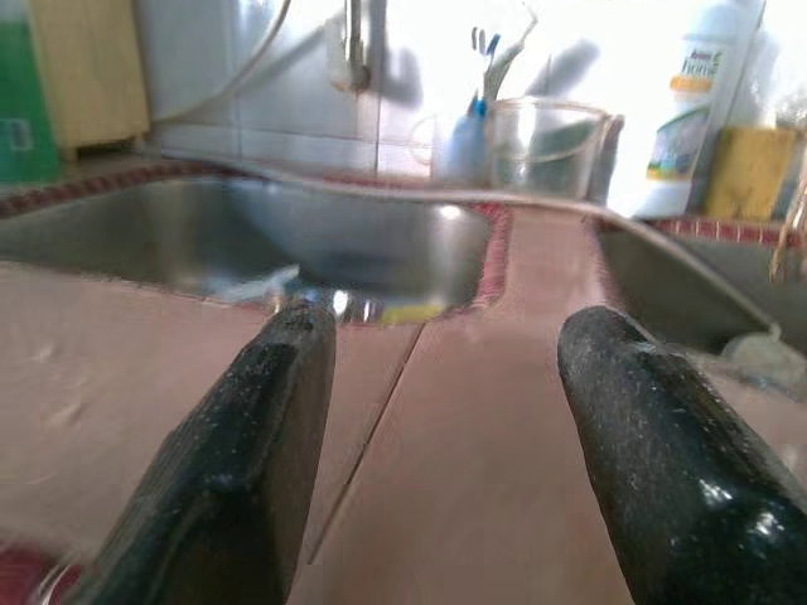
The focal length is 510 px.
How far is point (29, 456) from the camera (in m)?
0.151
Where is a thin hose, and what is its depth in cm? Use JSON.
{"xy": [505, 199], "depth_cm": 50.6}
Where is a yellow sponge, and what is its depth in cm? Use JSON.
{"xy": [748, 170], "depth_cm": 50.5}
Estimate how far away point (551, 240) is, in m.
0.405
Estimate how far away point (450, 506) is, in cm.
14.3
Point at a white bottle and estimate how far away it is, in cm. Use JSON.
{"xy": [692, 100], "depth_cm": 45.0}
